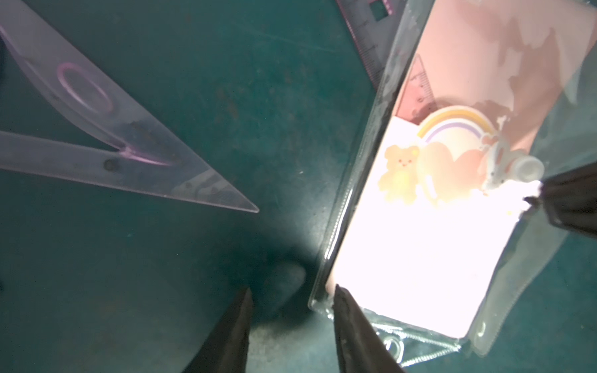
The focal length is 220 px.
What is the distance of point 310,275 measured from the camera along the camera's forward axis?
101 millimetres

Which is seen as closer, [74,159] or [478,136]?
[74,159]

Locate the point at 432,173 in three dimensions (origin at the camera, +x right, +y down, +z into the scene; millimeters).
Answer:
(61, -6, 103)

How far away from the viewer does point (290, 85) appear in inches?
3.59

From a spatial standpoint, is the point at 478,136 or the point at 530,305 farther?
the point at 530,305

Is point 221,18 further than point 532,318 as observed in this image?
No

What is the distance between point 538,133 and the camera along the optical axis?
113mm

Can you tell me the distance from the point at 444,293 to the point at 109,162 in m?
0.156

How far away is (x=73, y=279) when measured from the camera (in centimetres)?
8.4

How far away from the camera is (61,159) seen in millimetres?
79

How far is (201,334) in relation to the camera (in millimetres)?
95

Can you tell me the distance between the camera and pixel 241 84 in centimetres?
8.8

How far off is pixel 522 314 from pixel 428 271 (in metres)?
0.067

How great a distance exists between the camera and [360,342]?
0.070m

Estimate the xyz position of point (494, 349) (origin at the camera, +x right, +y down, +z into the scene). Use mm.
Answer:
(105, 81, 125)

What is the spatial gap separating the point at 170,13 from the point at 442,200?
13.6 centimetres

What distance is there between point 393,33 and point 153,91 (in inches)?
4.02
